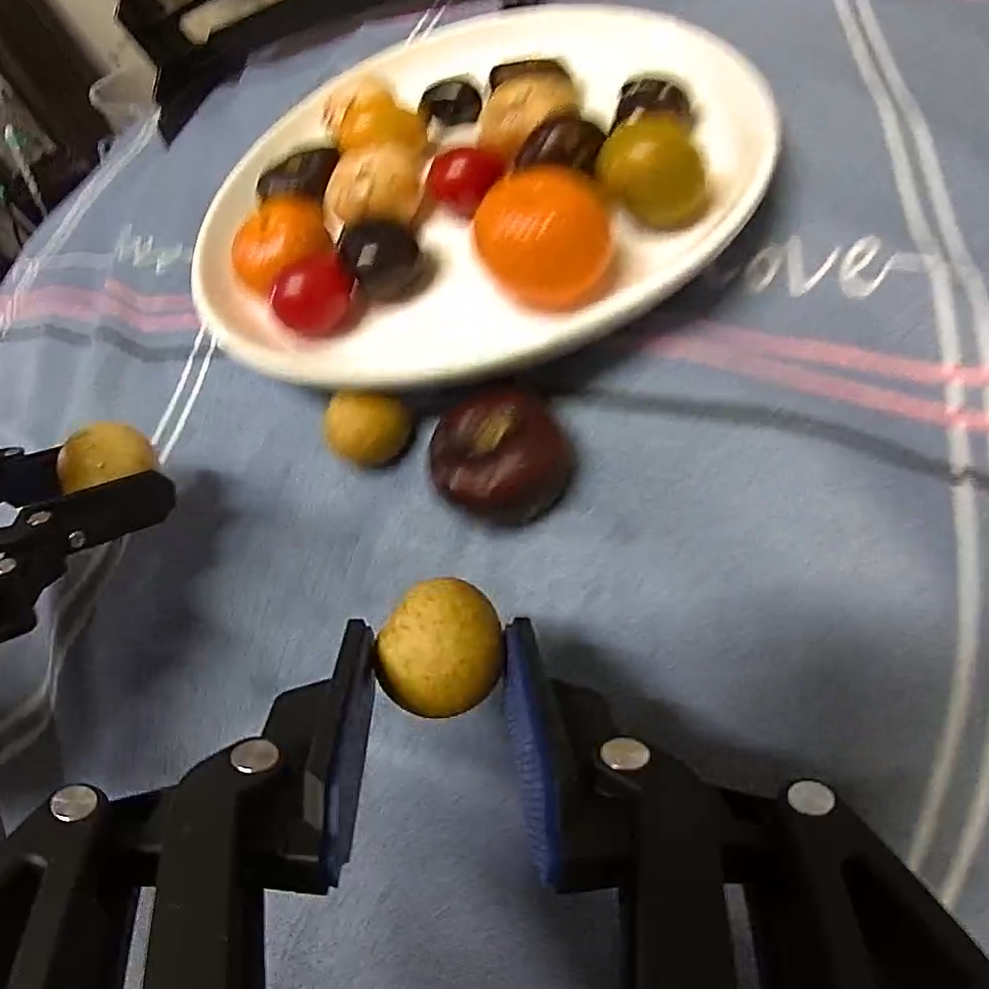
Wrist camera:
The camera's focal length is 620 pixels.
> Fingers open to 1 centimetre. Is the speckled skin too wide for them?
yes
> With respect to the image's vertical axis, is the speckled skin displaced down or up from the small yellow round fruit at (368, 425)?
down
> With respect to the small yellow round fruit at (368, 425), where is the speckled skin in depth from the camera: closer or farther?
closer
